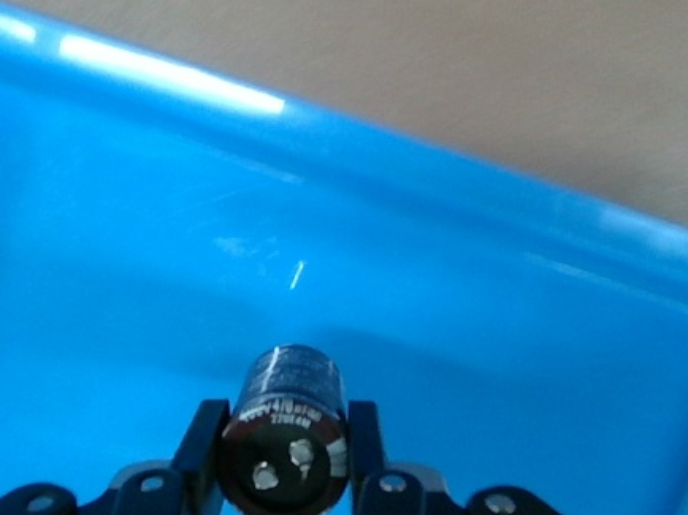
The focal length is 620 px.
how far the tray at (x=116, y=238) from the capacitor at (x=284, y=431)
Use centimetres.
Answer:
approximately 11cm
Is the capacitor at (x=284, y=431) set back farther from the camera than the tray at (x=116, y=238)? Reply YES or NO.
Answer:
NO
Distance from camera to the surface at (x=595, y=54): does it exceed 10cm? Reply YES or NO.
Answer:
YES
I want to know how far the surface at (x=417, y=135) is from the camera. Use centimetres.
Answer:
approximately 20cm
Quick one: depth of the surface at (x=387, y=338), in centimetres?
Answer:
approximately 22cm
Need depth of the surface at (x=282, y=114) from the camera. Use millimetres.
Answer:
approximately 172mm
